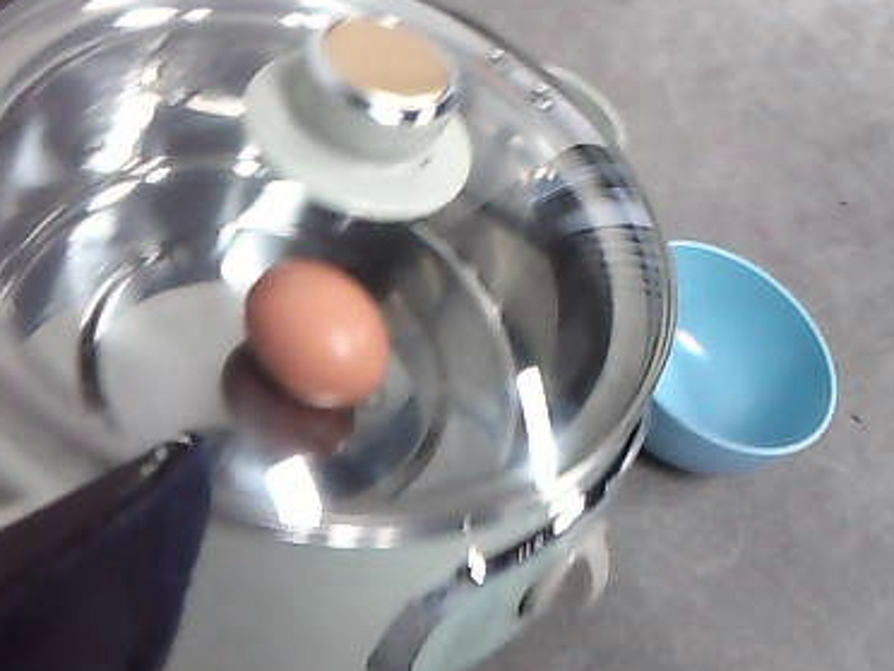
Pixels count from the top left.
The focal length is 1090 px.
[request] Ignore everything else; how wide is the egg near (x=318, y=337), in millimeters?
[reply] 60 millimeters
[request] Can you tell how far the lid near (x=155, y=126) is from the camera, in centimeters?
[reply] 39.5 centimeters
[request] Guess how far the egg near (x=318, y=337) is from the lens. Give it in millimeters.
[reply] 400 millimeters
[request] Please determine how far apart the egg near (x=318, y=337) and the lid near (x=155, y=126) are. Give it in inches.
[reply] 3.8 inches
